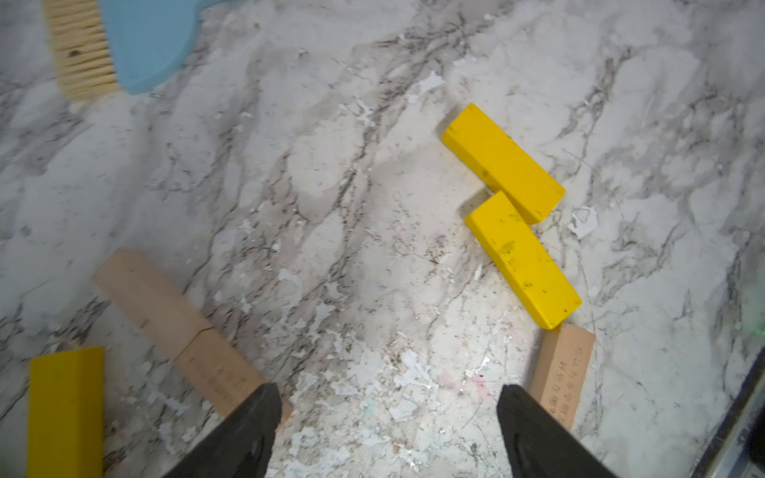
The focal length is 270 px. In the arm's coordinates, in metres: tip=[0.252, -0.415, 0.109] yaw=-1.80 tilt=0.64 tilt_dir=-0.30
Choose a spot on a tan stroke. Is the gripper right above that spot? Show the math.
Tan stroke: at (179, 328)
Where the gripper would land: (379, 345)
Error right in the image ≈ -0.129 m
Error up in the image ≈ 0.013 m
Image right, in the arm's axes = (cos(yaw), sin(yaw)) = (cos(-1.80), sin(-1.80)) = (-0.227, -0.974)
Image up, in the arm's axes = (-sin(yaw), cos(yaw)) = (0.974, -0.227)
Move = error right × image right + error up × image up = -0.129 × (-0.227, -0.974) + 0.013 × (0.974, -0.227) = (0.042, 0.123) m
Goal = tip + move = (0.252, -0.415) + (0.042, 0.123) = (0.294, -0.292) m
Distance to move = √(0.042² + 0.123²) = 0.130 m
Lined up (within 0.02 m)? 0.130 ≥ 0.02, so no
